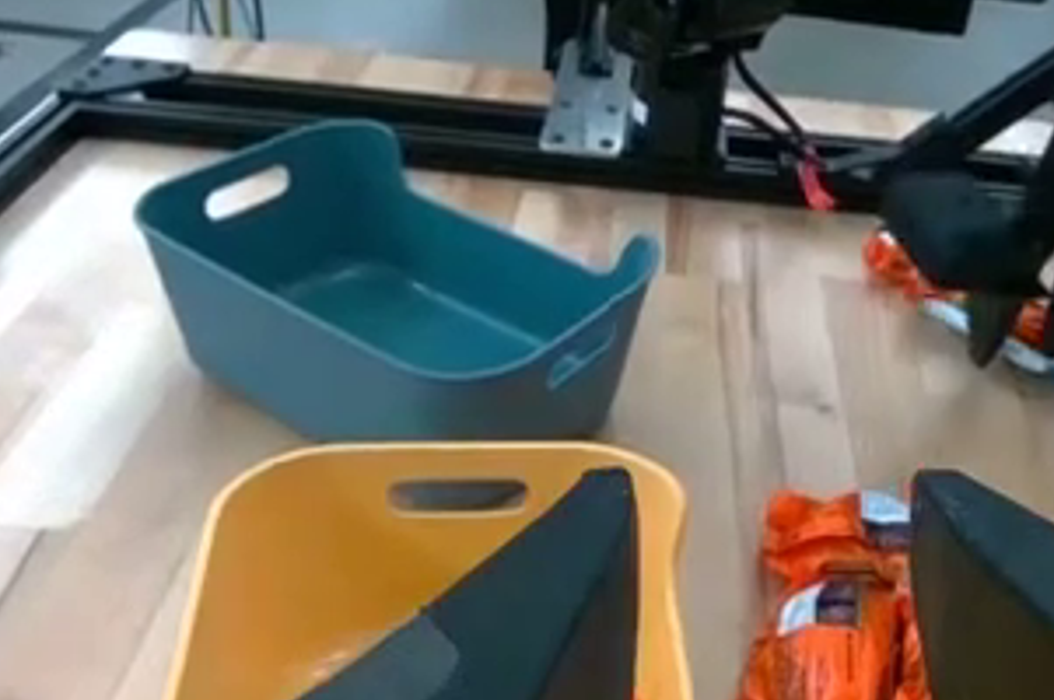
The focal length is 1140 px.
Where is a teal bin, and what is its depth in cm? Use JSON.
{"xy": [404, 327], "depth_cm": 55.2}
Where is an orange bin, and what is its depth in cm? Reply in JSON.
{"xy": [327, 565], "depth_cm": 37.3}
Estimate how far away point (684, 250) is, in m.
0.652
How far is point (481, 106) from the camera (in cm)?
74.6
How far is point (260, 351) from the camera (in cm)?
45.9
